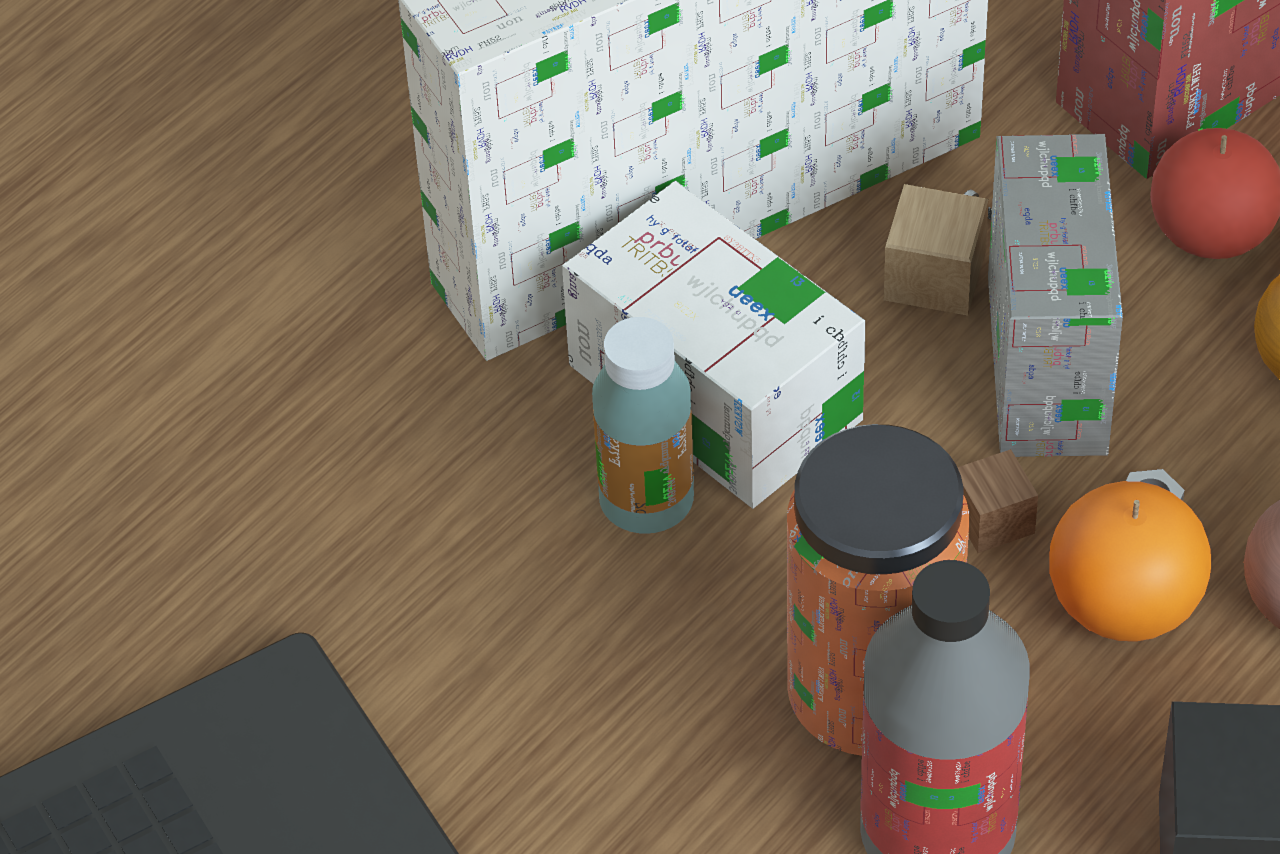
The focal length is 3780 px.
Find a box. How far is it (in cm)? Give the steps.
Position in the image: (1054, 295)
Opposite edges: (1044, 135), (1065, 455)
Size in pixels = √((1065 - 1044)² + (455 - 135)²) = 321 px
Real size ≈ 14.5 cm
Depth = focal length · real size / size in pixels = 3780 · 14.5 / 321 = 170.7 cm
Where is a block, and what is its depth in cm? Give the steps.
Position in the image: (998, 501)
Opposite edges: (983, 459), (1011, 540)
Size in pixels = √((1011 - 983)² + (540 - 459)²) = 86 px
Real size ≈ 3.8 cm
Depth = focal length · real size / size in pixels = 3780 · 3.8 / 86 = 167.0 cm
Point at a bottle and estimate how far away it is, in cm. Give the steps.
Position in the image: (643, 429)
Opposite edges: (594, 427), (691, 423)
Size in pixels = √((691 - 594)² + (427 - 423)²) = 97 px
Real size ≈ 4.2 cm
Depth = focal length · real size / size in pixels = 3780 · 4.2 / 97 = 163.7 cm
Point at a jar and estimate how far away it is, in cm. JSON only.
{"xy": [860, 560], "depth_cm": 150.5}
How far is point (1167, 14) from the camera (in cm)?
172.8
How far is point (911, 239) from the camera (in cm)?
174.3
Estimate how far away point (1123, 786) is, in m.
1.60
